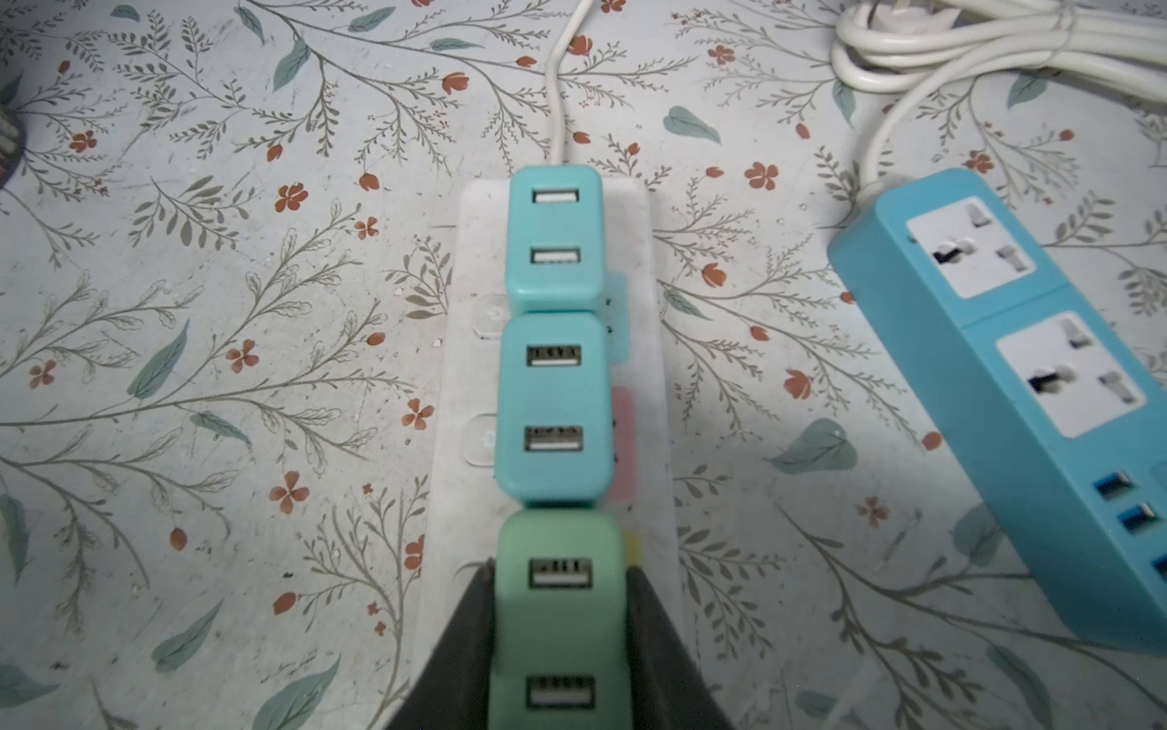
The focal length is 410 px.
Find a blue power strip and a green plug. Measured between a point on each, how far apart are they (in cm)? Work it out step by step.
Blue power strip: at (941, 353), depth ≈ 15.1 cm
Green plug: at (561, 622), depth ≈ 7.7 cm
Gap across the image ≈ 14.8 cm
Depth gap = 15.1 - 7.7 = 7.4 cm
Total distance = √(gap across the image² + depth gap²) = √(14.8² + 7.4²) = 16.5 cm
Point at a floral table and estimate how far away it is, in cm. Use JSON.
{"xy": [189, 317], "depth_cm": 18.6}
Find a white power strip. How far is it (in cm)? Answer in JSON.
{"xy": [454, 391], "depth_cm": 14.0}
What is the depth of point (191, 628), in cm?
14.5
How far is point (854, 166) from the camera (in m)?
0.20
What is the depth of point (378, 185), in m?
0.21
